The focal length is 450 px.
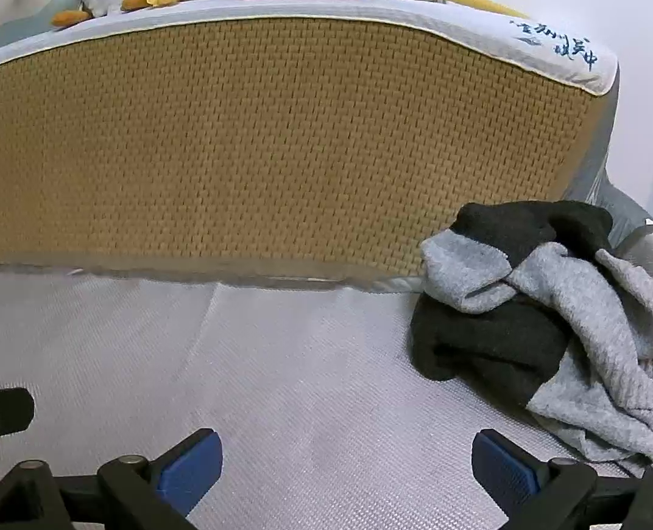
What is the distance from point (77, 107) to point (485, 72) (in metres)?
0.632

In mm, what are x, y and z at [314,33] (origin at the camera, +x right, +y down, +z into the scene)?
(-20, -326, 576)

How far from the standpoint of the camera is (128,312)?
58.5 centimetres

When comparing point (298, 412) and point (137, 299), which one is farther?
point (137, 299)

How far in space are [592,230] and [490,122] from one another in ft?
0.752

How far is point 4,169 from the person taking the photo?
0.653m

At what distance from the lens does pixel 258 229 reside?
0.700 meters

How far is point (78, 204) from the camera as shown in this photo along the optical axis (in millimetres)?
684

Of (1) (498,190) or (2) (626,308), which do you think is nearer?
(2) (626,308)

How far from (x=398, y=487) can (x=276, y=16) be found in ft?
1.969

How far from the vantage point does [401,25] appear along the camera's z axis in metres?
0.560

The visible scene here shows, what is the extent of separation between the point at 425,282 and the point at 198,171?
1.280 ft

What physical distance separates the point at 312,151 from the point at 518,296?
359 mm

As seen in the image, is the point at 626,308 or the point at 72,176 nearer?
the point at 626,308

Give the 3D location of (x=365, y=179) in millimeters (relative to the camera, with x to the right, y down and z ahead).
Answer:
(57, -127, 659)

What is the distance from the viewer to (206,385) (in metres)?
0.482

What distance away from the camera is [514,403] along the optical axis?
44.9 centimetres

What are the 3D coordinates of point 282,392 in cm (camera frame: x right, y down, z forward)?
(-4.8, 13.7, 47.6)

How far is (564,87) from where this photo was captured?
1.867ft

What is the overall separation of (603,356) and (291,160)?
49.0cm

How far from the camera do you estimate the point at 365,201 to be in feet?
2.165
